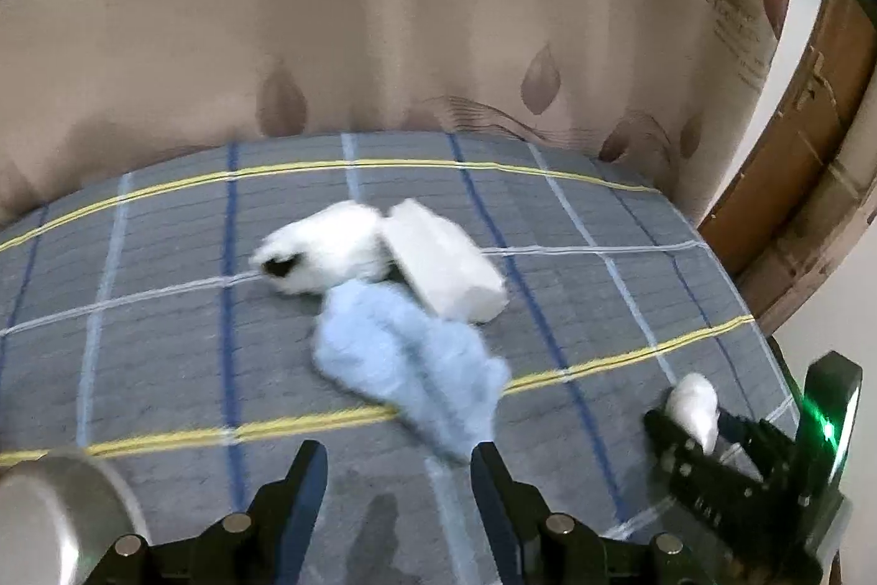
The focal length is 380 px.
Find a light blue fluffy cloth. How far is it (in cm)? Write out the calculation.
Position in the image: (378, 342)
Edges: (324, 299), (493, 416)
Size in pixels = √((493 - 324)² + (416 - 299)²) = 206 px
Actual size ≈ 10.8 cm
Depth = focal length · actual size / size in pixels = 380 · 10.8 / 206 = 19.9 cm
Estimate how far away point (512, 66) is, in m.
0.295
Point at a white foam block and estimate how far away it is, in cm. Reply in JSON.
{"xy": [450, 275], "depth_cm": 19.1}
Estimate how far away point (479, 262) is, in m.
0.222
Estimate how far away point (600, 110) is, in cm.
35.3
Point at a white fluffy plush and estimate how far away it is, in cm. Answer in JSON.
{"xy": [336, 244], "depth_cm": 20.0}
